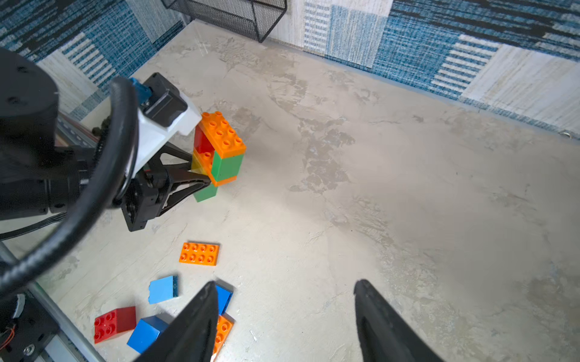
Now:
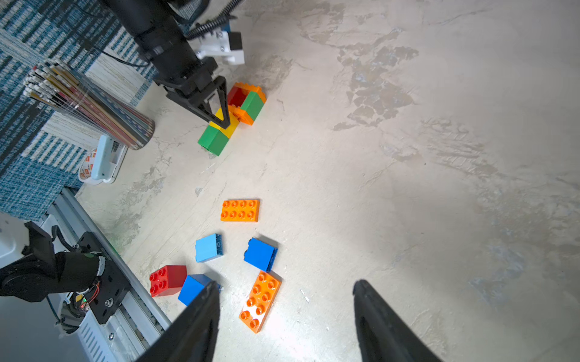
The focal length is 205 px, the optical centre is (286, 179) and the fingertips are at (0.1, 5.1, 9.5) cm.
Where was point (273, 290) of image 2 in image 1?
[226, 332]
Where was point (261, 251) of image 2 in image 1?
[221, 294]
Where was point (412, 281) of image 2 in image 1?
[335, 323]
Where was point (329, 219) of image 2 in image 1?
[279, 268]
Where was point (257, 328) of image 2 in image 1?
out of view
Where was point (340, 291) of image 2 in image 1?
[283, 331]
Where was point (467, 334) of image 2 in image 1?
out of view
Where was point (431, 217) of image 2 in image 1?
[352, 273]
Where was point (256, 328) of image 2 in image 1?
out of view
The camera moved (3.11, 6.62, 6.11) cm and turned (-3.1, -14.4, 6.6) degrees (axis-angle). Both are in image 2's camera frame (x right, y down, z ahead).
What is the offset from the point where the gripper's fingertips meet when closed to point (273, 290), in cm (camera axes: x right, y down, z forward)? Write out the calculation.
Same point in image 1: (226, 332)
Lens distortion: small, but non-square pixels can throw off triangulation
Estimated depth ≈ 27.0 cm
Right of the camera ≈ -1.7 cm
Down from the camera ≈ 13.8 cm
Offset = (right, down, depth) - fingertips = (-1.7, 13.8, 27.0) - (0.1, 5.1, 9.5) = (-1.8, 8.7, 17.5) cm
Is that point where the fingertips would close? no
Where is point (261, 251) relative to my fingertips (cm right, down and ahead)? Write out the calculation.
Same point in image 1: (221, 294)
Lens distortion: small, but non-square pixels can throw off triangulation
Estimated depth ≈ 28.8 cm
Right of the camera ≈ -3.5 cm
Down from the camera ≈ 9.5 cm
Offset = (right, down, depth) - fingertips = (-3.5, 9.5, 28.8) - (0.1, 5.1, 9.5) = (-3.6, 4.4, 19.3) cm
Is that point where the fingertips would close? no
